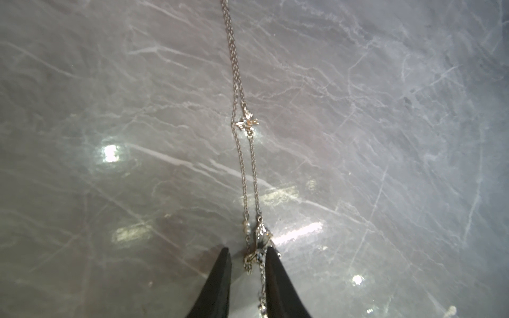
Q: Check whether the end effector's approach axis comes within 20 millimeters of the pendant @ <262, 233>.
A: Yes
